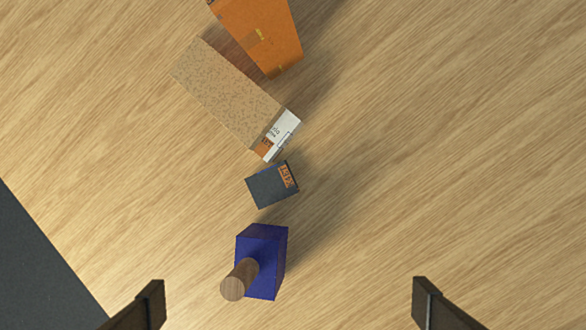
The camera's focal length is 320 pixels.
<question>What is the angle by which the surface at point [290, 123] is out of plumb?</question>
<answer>around 90 deg</answer>
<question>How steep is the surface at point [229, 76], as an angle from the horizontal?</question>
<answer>around 15 deg</answer>
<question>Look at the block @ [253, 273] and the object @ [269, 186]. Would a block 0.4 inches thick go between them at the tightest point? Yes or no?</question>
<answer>yes</answer>
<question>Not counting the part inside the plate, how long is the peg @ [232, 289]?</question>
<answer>around 2.4 inches</answer>
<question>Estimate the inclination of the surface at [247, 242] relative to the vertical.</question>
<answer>around 90 deg</answer>
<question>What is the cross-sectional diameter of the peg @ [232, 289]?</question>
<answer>around 1.0 inches</answer>
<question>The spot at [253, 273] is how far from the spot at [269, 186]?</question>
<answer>around 4.9 inches</answer>
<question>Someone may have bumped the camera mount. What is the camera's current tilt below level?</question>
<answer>around 82 deg</answer>
